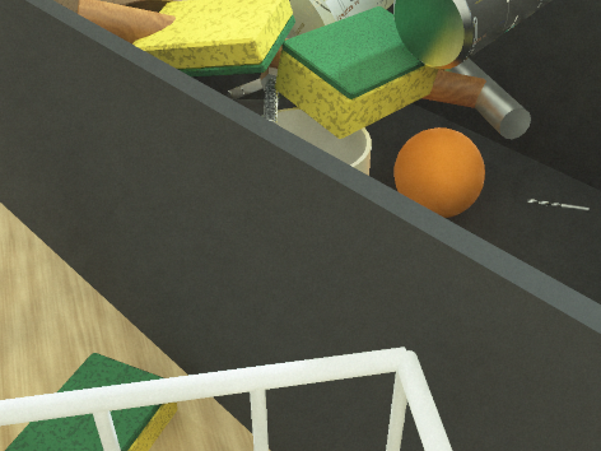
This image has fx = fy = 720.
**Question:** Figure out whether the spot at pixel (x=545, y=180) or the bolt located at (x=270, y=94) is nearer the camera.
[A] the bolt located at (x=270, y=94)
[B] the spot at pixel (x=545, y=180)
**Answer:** [A]

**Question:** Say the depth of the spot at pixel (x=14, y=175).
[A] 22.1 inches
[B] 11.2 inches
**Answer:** [A]

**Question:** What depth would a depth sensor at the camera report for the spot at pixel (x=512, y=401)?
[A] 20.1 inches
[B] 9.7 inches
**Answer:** [B]

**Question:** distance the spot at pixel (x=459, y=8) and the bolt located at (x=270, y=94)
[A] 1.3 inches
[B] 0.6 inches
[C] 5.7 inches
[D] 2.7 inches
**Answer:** [C]

